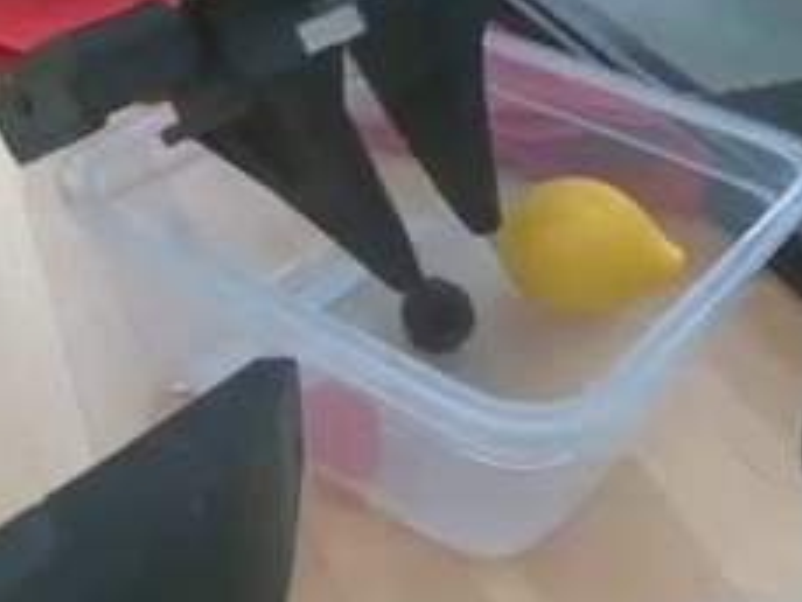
Question: Is the breadth of the lemon at <586, 253> smaller than 11 centimeters?
A) Yes
B) No
Answer: A)

